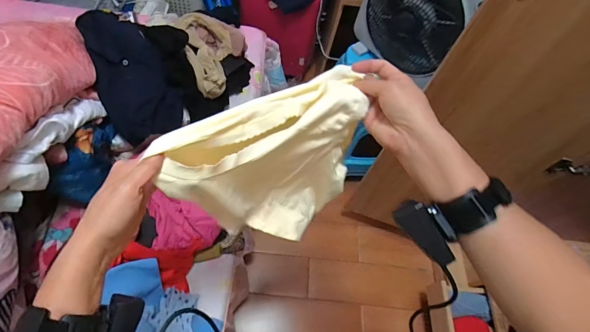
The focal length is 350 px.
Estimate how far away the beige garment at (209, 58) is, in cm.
104.6
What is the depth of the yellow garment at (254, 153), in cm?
45.4
